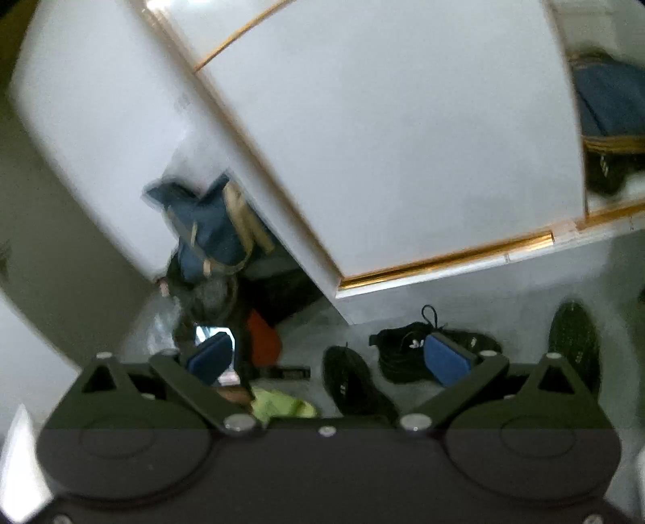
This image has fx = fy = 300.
What's the range from the camera to the navy bag at pixel (209, 230)?
Answer:
Roughly 0.769 m
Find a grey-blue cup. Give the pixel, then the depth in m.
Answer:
Grey-blue cup not found
What depth would a depth sensor at the camera report for the grey floor at pixel (500, 290)?
Answer:
Roughly 0.571 m
Is point (190, 112) nearer to the point the photo was taken from than point (494, 252)? Answer yes or no.
Answer:
Yes
